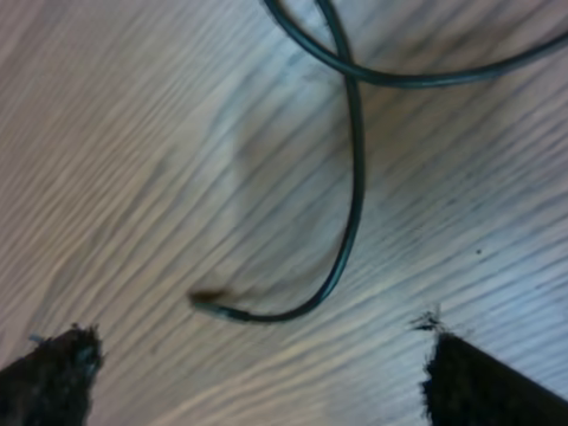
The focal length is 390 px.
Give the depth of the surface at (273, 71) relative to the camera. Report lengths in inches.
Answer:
6.6 inches.
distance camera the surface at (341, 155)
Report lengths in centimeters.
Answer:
17.5 centimeters.
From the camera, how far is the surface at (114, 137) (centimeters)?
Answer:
19.2 centimeters.
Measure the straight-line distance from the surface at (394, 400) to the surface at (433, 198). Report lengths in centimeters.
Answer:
12.3 centimeters.
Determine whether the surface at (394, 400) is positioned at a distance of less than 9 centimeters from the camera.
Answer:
Nope.
